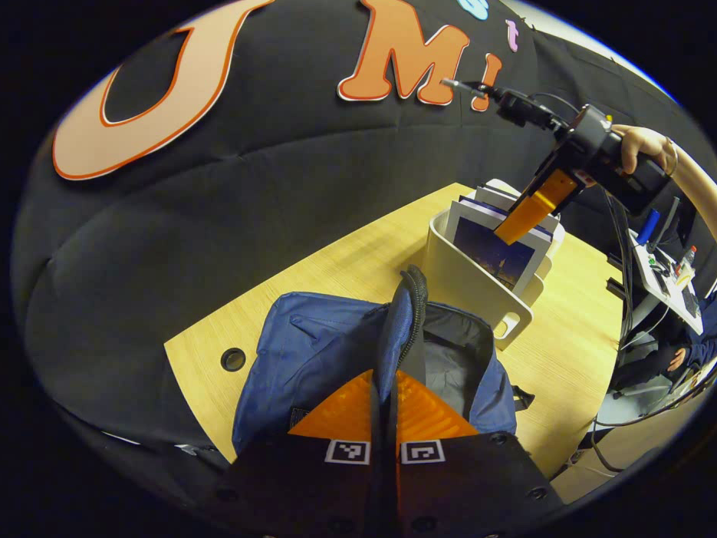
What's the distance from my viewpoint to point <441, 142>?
I'd say 24.5 in.

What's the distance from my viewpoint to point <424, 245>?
I'd say 25.0 in.

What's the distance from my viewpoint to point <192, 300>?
I'd say 16.1 in.

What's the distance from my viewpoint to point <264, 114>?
I'd say 10.4 in.

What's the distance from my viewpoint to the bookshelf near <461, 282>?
I'd say 15.4 in.

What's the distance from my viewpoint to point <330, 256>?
I'd say 23.8 in.

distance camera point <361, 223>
Point <361, 223> sits about 26.3 in away.

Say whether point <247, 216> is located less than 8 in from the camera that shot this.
nope

